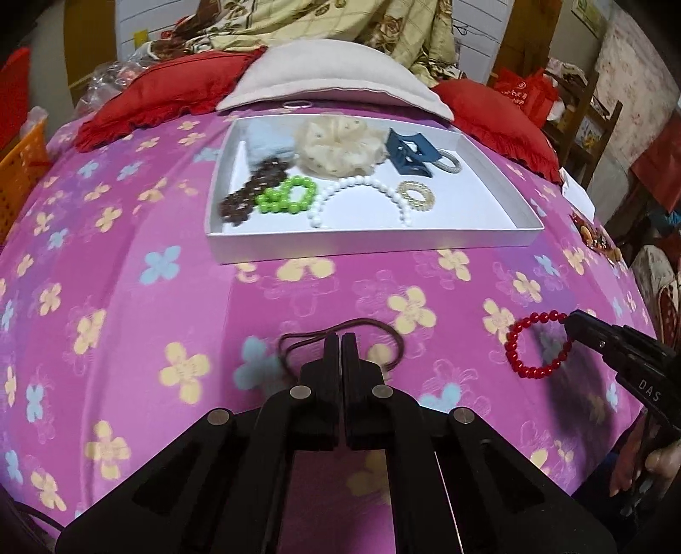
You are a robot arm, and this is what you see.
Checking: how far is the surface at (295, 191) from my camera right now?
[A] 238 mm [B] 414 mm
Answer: [A] 238 mm
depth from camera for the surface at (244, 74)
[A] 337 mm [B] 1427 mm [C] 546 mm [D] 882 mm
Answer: [A] 337 mm
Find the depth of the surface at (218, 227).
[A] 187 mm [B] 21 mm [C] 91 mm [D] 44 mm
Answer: [A] 187 mm
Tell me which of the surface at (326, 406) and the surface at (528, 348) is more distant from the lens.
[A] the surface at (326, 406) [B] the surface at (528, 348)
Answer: [B] the surface at (528, 348)
